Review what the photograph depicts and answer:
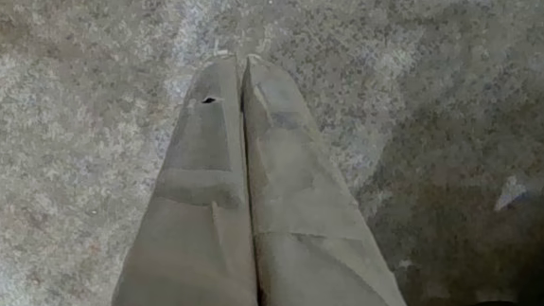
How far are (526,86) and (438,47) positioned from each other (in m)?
0.081

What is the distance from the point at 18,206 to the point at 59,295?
0.298 feet

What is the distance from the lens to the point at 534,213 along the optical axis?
22.46 inches

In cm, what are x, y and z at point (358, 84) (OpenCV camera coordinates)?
(6.9, -5.7, 52.7)

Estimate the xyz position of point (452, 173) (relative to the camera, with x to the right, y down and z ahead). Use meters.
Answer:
(0.151, 0.017, 0.554)

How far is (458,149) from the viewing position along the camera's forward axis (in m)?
0.550

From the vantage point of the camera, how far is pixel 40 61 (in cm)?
49.2

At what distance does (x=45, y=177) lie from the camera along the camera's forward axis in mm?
516

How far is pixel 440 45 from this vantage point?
1.725 feet

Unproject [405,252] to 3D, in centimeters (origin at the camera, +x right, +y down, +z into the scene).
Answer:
(11.3, 8.7, 56.8)

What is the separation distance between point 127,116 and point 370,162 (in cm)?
21.3

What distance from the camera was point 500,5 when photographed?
52.3 cm

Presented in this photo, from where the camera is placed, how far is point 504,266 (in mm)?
580

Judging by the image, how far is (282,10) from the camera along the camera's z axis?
19.91 inches

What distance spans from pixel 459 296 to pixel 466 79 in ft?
0.639

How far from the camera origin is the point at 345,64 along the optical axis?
0.522 metres
